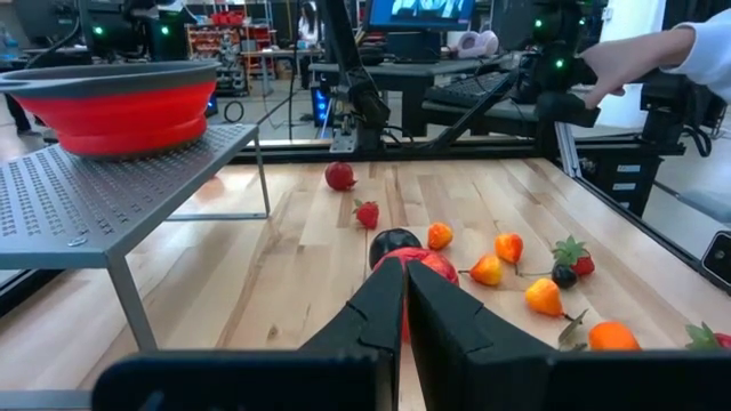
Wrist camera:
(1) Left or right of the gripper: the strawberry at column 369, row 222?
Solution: Left
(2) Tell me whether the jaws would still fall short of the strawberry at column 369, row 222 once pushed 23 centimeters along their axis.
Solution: Yes
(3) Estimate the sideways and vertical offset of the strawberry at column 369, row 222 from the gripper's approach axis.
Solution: 1.1 centimeters left, 14.8 centimeters down
